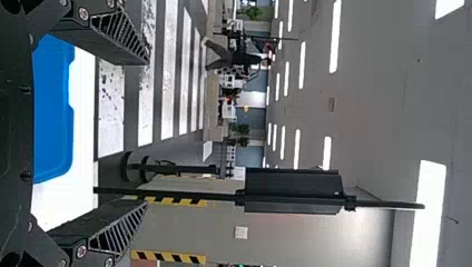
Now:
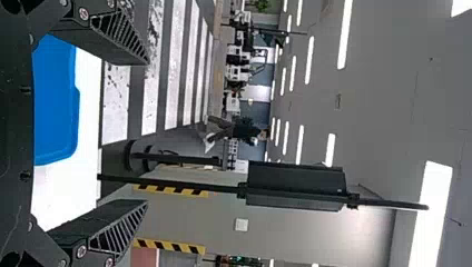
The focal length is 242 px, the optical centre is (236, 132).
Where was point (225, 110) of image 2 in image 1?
[221, 118]
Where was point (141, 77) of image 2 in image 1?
[136, 88]
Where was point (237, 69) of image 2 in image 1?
[231, 76]
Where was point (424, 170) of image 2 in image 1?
[419, 170]
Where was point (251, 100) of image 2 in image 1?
[246, 107]
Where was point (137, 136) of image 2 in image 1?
[134, 147]
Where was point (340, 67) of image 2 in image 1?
[332, 71]
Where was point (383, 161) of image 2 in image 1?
[379, 162]
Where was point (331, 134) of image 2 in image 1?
[327, 137]
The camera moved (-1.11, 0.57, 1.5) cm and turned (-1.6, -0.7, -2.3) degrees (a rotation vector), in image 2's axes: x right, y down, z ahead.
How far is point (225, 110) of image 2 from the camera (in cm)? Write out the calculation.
Match in image 1: (221, 118)
Lens distortion: small
With the camera's turn undone = (221, 118) rotated by (1.6, 0.7, 2.3) degrees = (225, 111)
Shift in y = 111 − 110 = 1 px, too small to triangulate
Depth by eye ≈ 971.7 cm
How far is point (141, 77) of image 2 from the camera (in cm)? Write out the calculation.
Match in image 1: (136, 88)
Lens distortion: small
With the camera's turn undone = (136, 88) rotated by (1.6, 0.7, 2.3) degrees = (141, 77)
Shift in x = 141 − 141 = 0 px, too small to triangulate
Depth by eye ≈ 249.9 cm
